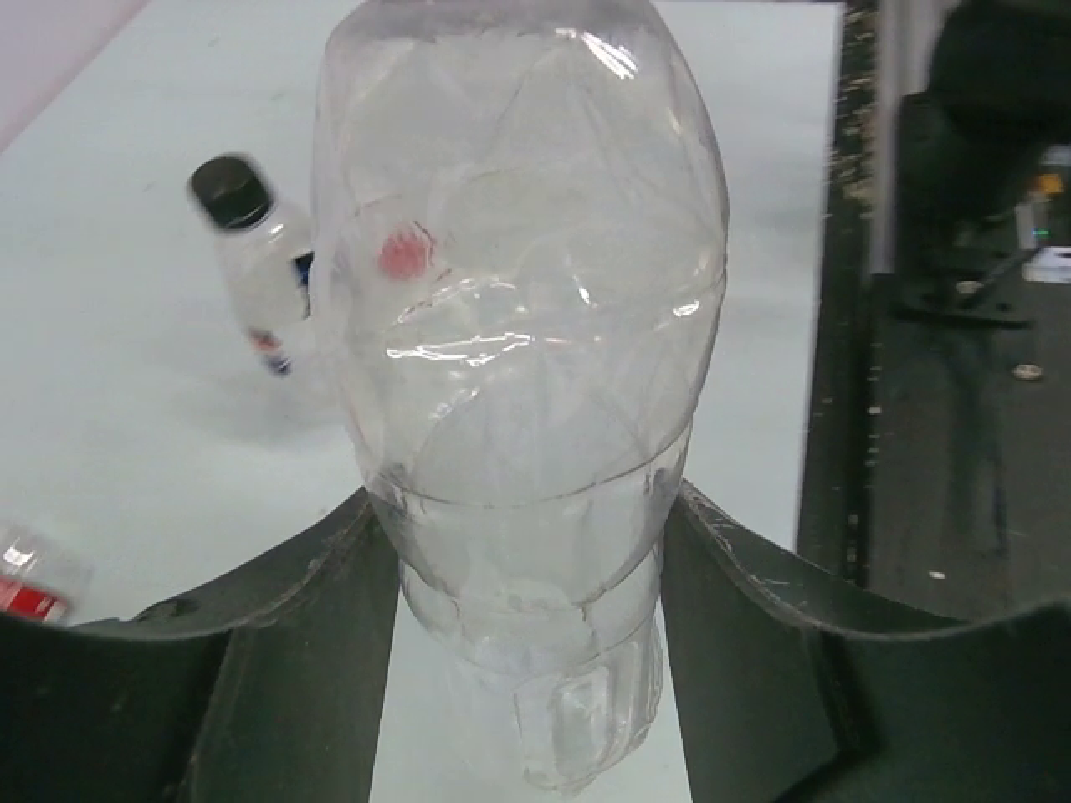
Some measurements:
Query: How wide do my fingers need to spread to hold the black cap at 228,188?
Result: 1.0 in.
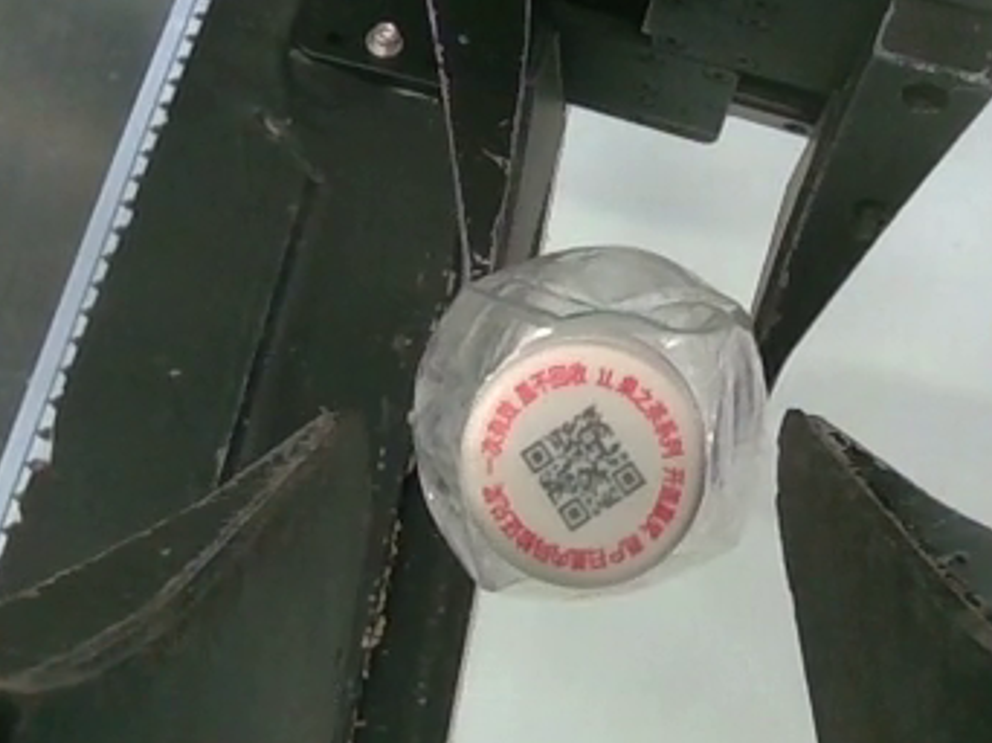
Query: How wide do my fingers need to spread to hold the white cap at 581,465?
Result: 1.1 in.
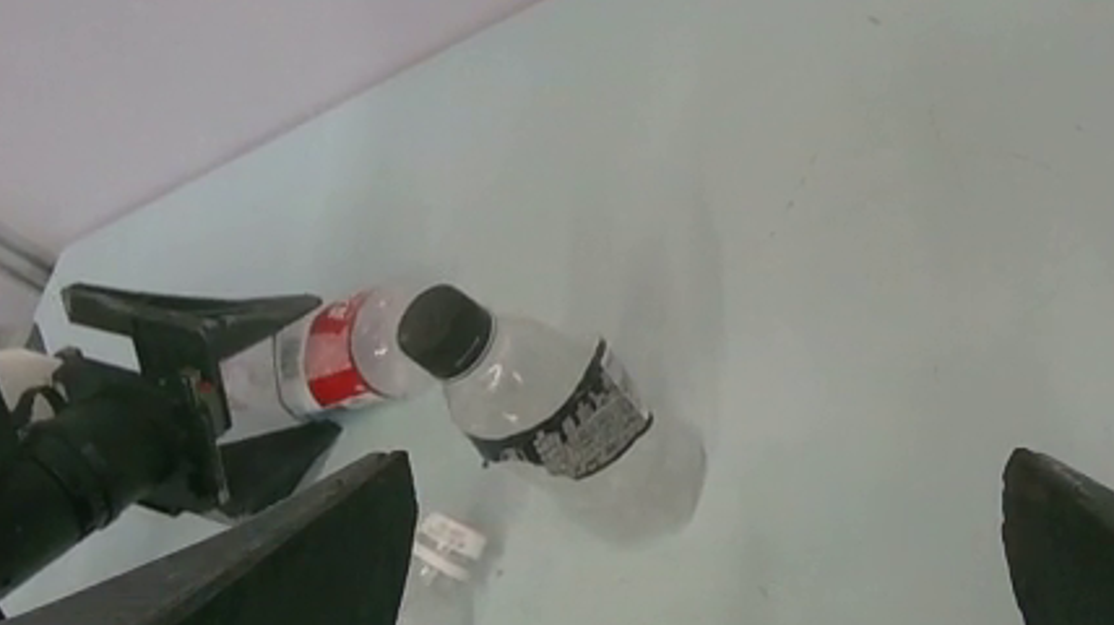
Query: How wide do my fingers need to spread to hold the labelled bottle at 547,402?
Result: 2.3 in.
